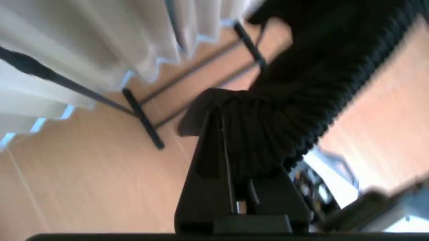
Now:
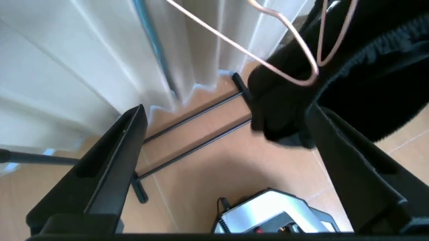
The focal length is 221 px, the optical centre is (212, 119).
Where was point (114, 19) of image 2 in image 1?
out of view
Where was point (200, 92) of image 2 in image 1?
[204, 43]
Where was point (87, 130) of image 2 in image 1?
[101, 86]
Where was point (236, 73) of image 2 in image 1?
[237, 22]
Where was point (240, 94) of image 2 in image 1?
[242, 42]
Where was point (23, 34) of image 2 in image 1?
out of view
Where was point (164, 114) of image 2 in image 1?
[170, 66]
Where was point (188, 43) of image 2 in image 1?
out of view
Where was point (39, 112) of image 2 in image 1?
[58, 63]
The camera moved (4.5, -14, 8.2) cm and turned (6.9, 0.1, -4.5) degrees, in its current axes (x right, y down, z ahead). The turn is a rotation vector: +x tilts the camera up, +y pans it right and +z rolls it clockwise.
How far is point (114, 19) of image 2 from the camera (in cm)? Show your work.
Match in image 1: out of view, so can't triangulate
Estimated depth ~ 54.3 cm
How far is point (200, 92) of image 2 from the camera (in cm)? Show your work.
Match in image 1: (204, 43)
Lens distortion: small
Corrected for the turn = (204, 43) rotated by (-6.9, -0.1, 4.5) degrees = (209, 71)
Disparity in y = 71 - 92 = -21 px
Pixels from centre = 71 - 119 = -48 px
Depth = (focal length * move down - pixels from centre * move ahead) / disparity = (221 * (-14) - (-48) * 8.2) / (-21) = (-3094 - (-393.6)) / (-21) = -2700.4 / (-21) = 128.6 cm
